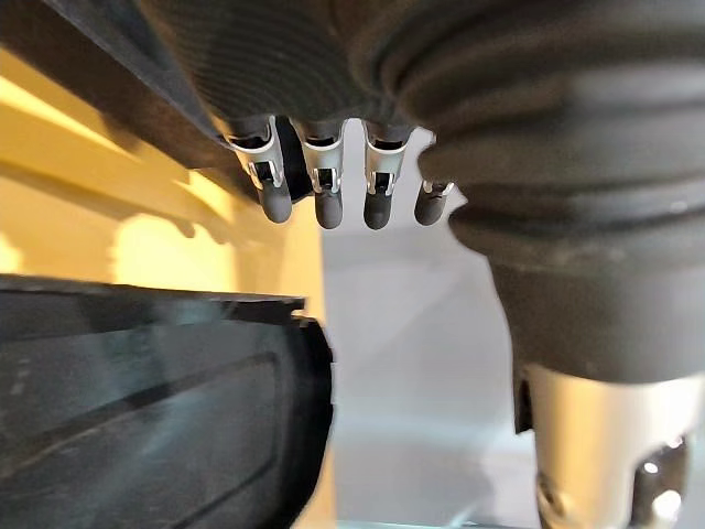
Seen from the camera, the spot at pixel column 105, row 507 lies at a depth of 10.7 cm.
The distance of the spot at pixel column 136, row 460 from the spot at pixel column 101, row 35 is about 14.3 cm.
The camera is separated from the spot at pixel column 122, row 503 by 11.3 cm.
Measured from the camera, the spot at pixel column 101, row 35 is 10.4 cm away.
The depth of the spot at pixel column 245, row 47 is 6.2 cm.
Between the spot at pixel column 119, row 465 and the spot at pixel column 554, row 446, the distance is 13.2 cm.
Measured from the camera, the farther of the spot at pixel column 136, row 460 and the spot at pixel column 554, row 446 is the spot at pixel column 136, row 460.
